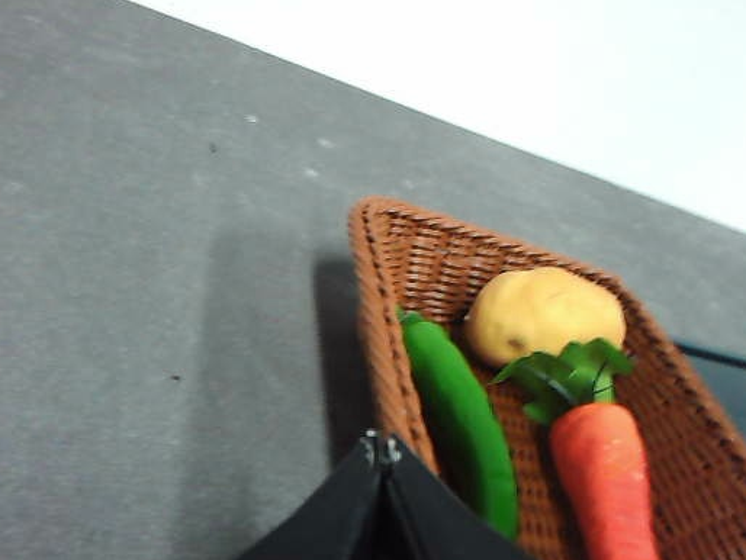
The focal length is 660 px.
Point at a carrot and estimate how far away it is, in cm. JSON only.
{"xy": [603, 476], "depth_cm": 28.8}
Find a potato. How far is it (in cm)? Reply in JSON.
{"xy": [546, 314], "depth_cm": 34.7}
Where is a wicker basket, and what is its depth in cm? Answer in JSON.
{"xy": [386, 314], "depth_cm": 28.1}
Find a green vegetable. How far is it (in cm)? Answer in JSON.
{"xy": [459, 415], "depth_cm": 29.0}
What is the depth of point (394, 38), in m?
0.718
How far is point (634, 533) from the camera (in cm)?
27.0
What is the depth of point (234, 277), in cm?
36.7
